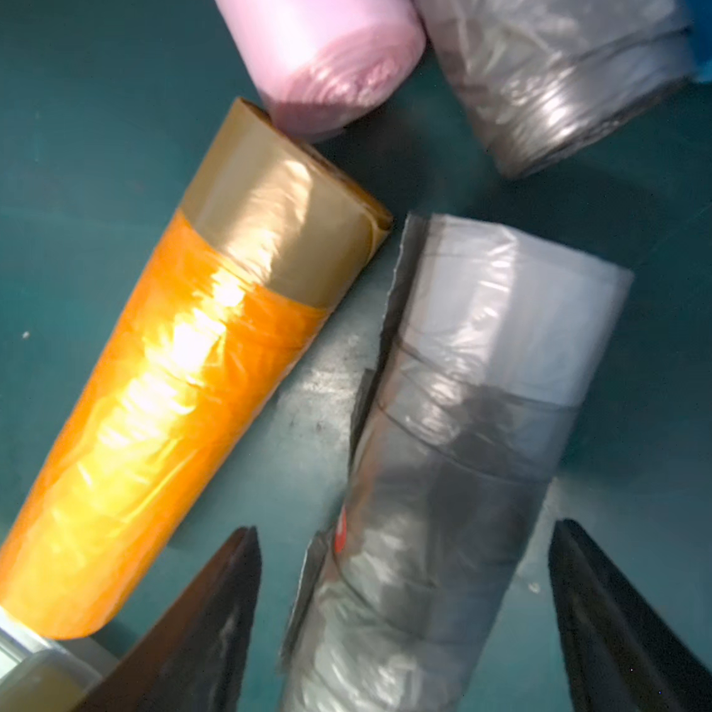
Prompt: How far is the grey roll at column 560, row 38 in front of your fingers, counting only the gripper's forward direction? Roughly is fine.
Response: 3 centimetres.

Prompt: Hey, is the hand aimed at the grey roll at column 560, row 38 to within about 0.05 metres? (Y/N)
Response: N.

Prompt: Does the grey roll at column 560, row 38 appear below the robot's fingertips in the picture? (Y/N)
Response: N.

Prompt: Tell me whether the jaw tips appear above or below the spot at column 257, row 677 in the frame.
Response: Above.

